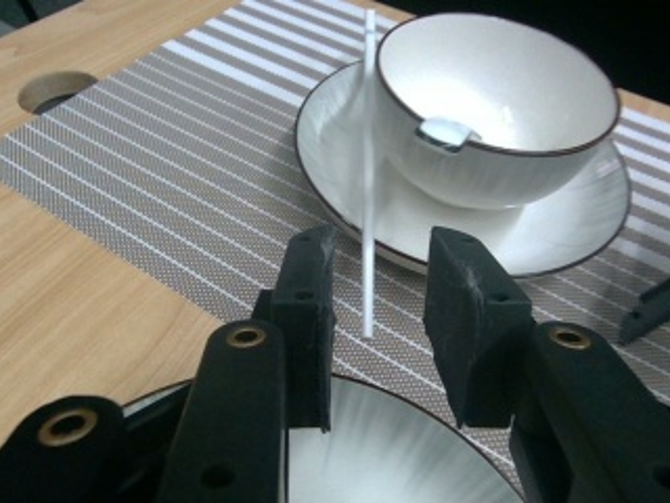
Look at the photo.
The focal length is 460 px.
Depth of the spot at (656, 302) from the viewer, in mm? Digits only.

188

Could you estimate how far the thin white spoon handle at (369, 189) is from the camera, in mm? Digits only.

209

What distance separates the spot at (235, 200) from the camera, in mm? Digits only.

250

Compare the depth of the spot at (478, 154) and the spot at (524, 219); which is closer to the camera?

spot at (478, 154)

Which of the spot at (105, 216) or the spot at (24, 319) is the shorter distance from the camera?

spot at (24, 319)

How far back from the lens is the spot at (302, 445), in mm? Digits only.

159

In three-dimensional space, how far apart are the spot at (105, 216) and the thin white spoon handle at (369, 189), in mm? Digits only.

138

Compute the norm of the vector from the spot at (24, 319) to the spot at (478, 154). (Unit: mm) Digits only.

206

